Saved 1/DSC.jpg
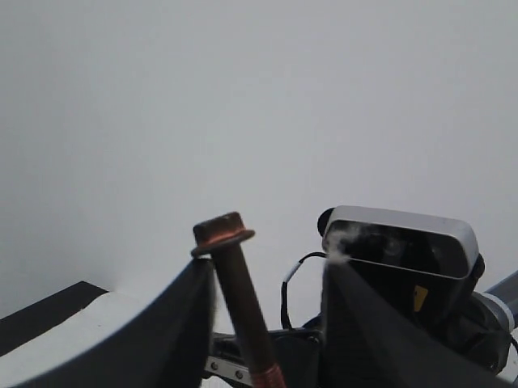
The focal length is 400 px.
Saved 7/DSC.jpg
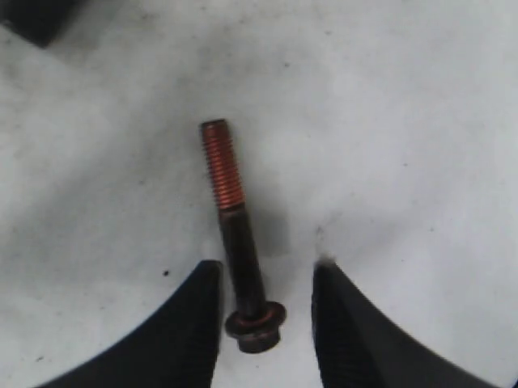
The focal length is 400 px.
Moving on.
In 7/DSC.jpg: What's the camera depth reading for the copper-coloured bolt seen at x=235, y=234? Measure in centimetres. 12.0
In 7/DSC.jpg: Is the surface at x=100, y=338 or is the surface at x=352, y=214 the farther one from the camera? surface at x=352, y=214
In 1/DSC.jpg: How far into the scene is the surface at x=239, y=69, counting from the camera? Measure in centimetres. 61.9
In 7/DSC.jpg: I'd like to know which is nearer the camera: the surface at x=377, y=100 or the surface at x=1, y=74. surface at x=1, y=74
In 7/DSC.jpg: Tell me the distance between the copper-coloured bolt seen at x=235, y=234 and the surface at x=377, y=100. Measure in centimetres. 6.8
